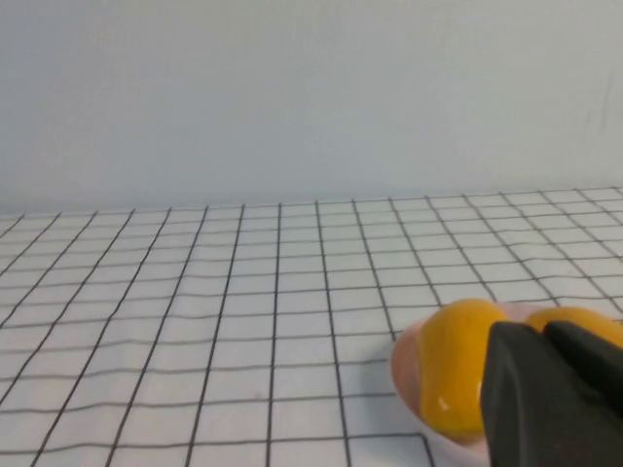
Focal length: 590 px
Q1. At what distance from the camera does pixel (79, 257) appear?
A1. Roughly 26.1 inches

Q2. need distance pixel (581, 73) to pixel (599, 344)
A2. Roughly 27.9 inches

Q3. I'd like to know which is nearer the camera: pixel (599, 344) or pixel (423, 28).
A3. Pixel (599, 344)

